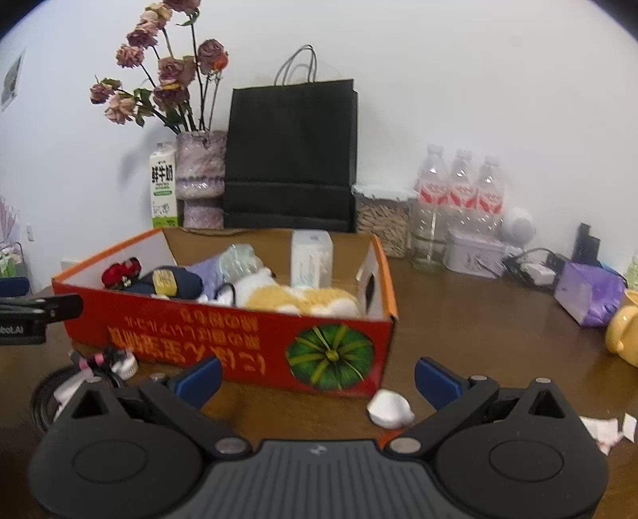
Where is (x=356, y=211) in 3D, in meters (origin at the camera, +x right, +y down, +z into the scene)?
(0.067, -0.139, 0.523)

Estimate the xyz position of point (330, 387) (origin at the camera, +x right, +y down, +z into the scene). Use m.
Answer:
(0.008, 0.072, 0.208)

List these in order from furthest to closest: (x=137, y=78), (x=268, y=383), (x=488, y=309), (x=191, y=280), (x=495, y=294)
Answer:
1. (x=137, y=78)
2. (x=495, y=294)
3. (x=488, y=309)
4. (x=191, y=280)
5. (x=268, y=383)

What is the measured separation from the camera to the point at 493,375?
0.235m

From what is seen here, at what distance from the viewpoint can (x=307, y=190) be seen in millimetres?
522

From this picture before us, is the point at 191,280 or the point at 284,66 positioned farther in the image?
the point at 284,66

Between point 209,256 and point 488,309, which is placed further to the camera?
point 209,256

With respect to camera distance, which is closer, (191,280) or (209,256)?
(191,280)

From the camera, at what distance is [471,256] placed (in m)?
0.476

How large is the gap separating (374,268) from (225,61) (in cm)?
41.9

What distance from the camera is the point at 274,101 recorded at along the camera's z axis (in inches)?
18.86

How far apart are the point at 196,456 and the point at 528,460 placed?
6.8cm

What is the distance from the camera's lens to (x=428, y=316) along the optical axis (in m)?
0.337

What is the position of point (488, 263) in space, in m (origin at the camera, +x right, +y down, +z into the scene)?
(0.302, -0.045, 0.469)

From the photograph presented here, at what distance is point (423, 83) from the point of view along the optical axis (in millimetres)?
484

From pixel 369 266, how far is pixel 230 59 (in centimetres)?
62.4

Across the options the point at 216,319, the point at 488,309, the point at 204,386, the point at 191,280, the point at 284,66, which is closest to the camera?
the point at 204,386

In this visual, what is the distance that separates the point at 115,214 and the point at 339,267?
82.2 centimetres

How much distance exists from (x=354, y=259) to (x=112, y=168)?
2.812 ft

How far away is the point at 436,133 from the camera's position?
1.717ft

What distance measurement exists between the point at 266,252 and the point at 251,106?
317 millimetres

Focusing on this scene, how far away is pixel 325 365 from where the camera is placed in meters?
0.200

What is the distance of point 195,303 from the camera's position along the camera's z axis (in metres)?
0.189
